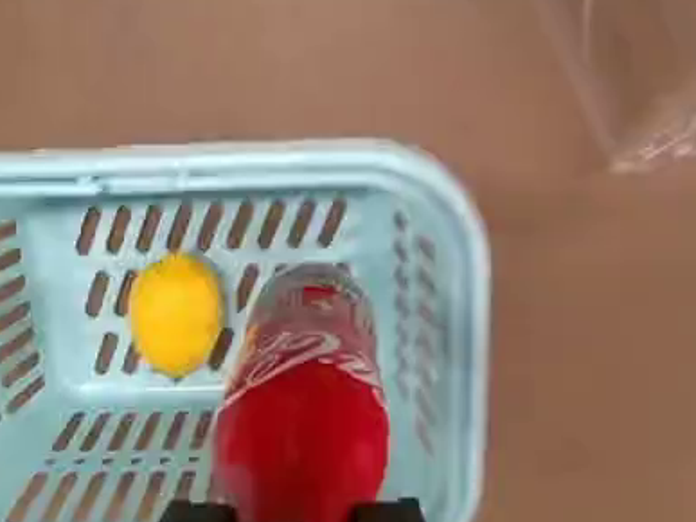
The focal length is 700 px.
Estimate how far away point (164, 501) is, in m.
0.421
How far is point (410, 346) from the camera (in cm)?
44.4
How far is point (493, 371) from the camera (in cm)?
53.3
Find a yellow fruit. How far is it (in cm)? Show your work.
Location: (175, 312)
Edges: (176, 251), (176, 377)
Size in the image = 377 - 251 = 126 px
Real size ~ 8.6 cm
Distance = focal length * real size / size in the image = 700 * 8.6 / 126 = 47.8 cm
